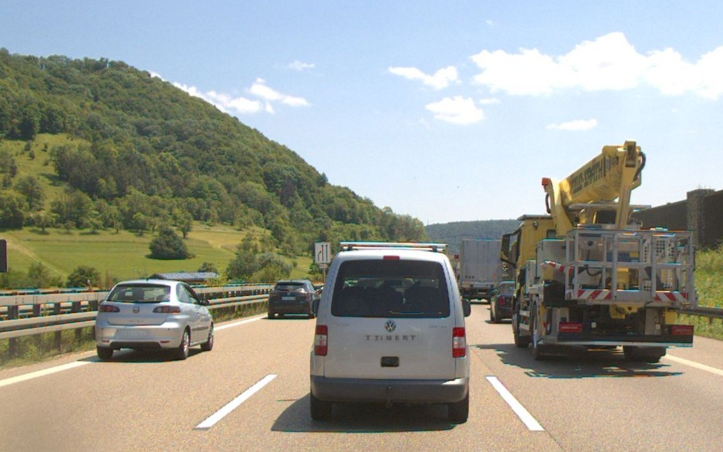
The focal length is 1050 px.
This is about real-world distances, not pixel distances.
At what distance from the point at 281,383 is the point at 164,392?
1.97m

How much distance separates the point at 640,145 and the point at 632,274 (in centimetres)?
268

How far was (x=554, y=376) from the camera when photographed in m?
16.5

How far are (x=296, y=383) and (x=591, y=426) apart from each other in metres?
5.58

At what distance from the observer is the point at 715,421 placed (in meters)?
11.2

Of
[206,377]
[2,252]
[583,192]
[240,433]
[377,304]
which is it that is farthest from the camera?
[2,252]

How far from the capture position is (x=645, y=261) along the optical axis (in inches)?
676

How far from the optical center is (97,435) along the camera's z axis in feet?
34.1

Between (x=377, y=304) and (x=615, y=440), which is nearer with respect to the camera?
(x=615, y=440)

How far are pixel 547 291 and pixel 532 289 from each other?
204 centimetres

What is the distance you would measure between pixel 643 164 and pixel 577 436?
28.9 feet

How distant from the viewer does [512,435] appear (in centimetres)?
1025

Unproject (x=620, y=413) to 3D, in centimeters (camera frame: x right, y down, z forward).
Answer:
(299, 205, 1193)

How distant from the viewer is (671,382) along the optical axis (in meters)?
15.6

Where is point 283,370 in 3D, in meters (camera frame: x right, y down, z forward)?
(-1.27, 2.26, 17.35)

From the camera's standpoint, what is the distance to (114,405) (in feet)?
41.7

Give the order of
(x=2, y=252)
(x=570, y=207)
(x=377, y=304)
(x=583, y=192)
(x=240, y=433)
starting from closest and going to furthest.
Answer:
(x=240, y=433)
(x=377, y=304)
(x=583, y=192)
(x=570, y=207)
(x=2, y=252)

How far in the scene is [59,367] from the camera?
18.0m

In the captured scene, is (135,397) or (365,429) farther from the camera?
(135,397)

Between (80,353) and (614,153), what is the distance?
11.4 meters

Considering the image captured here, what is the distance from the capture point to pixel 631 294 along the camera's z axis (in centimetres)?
1713

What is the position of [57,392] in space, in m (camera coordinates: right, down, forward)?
(-4.05, 2.12, 14.21)

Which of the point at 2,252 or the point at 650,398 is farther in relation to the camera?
the point at 2,252
